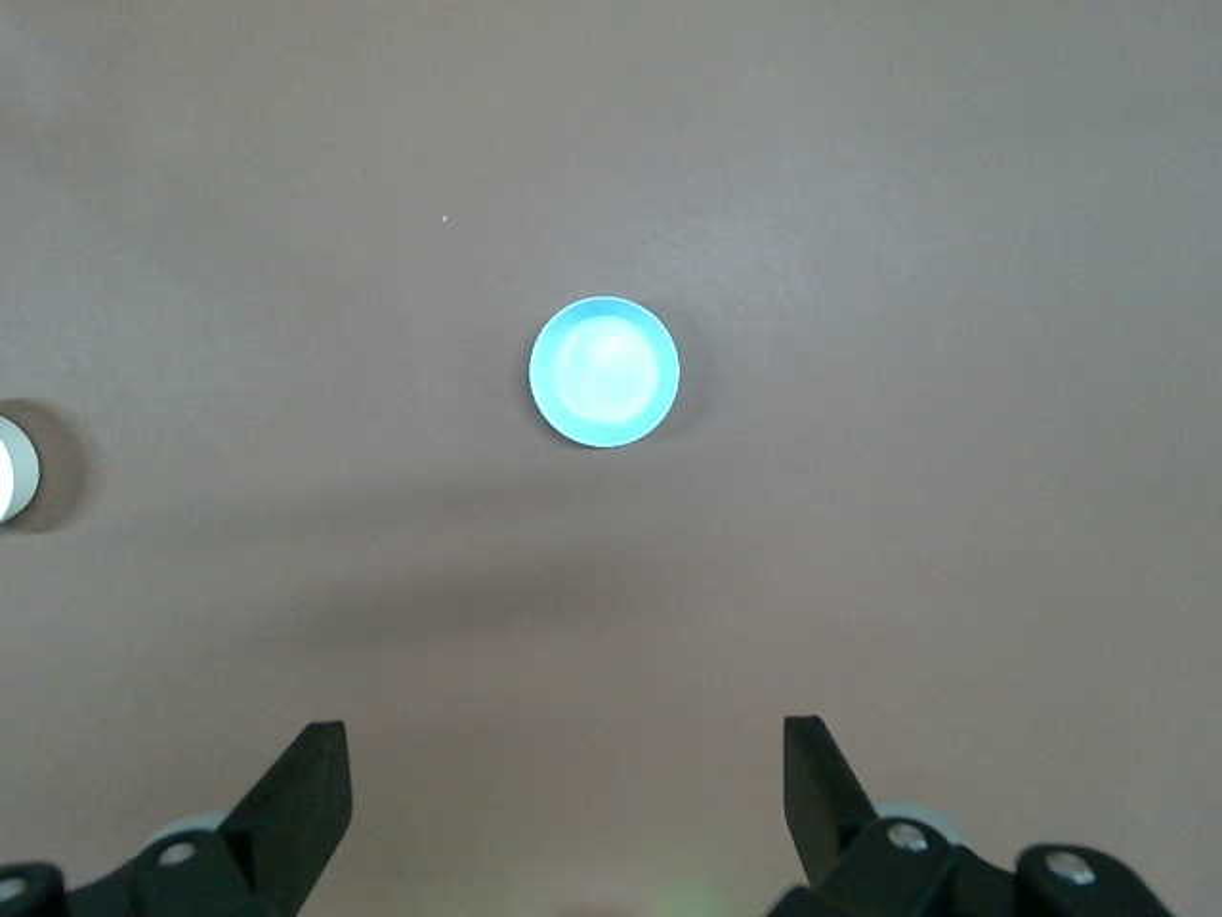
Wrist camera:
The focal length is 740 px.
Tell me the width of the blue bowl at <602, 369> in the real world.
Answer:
about 125 millimetres
